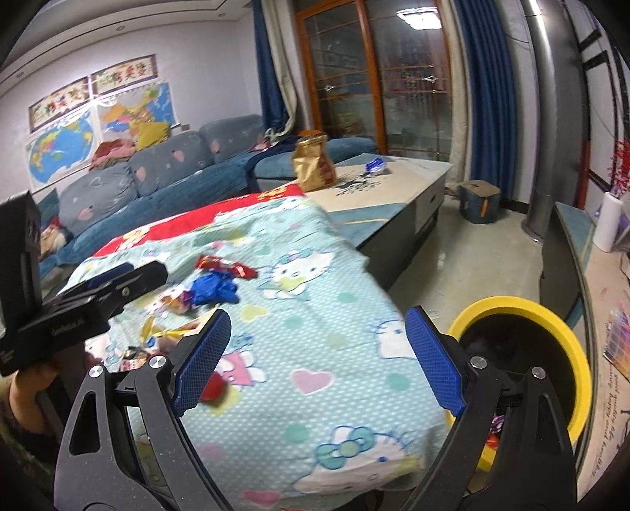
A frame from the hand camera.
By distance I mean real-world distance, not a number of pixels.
the spot at pixel (174,300) to the spot at pixel (285,116) dist: 2.66 m
distance from camera to the spot at pixel (174,300): 0.30 m
measured depth of the spot at pixel (493,212): 1.38 m
the spot at pixel (345,179)-the spot at pixel (331,376) closer to camera: The spot at pixel (331,376)
range the spot at pixel (345,179) to the spot at pixel (331,376): 1.12 m
estimated depth of the spot at pixel (285,116): 2.43 m
depth at the spot at pixel (478,232): 1.35 m
range to the spot at pixel (189,103): 2.39 m
